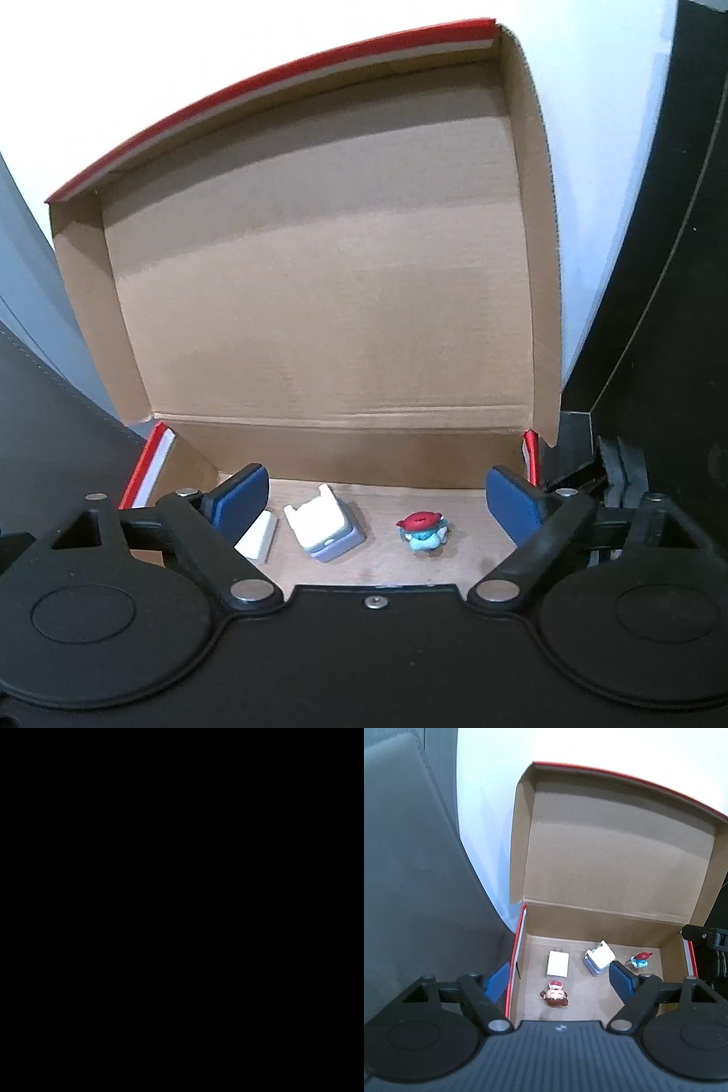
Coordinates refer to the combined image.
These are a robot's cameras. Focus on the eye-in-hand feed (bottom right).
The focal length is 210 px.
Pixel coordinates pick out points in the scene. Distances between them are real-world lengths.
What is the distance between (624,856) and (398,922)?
0.302 m

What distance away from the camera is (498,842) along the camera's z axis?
0.377 metres

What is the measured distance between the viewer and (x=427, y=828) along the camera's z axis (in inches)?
6.80

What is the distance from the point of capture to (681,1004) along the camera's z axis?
2.47 inches

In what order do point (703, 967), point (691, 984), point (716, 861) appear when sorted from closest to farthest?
point (691, 984) → point (716, 861) → point (703, 967)

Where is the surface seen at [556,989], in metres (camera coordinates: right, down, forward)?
(0.016, 0.136, 0.341)

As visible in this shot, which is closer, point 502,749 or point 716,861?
point 502,749

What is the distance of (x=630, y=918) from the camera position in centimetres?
34.2

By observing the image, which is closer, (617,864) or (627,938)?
(617,864)

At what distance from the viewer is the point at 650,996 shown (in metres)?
0.073

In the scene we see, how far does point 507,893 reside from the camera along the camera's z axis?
0.477 meters

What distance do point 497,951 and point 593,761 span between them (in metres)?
0.342

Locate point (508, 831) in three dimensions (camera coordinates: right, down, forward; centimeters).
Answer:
(-6.8, -14.2, 35.4)

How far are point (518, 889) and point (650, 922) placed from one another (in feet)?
0.782

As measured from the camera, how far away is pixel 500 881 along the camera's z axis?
0.452 metres

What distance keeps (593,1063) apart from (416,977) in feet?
0.595

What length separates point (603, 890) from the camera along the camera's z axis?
1.059ft
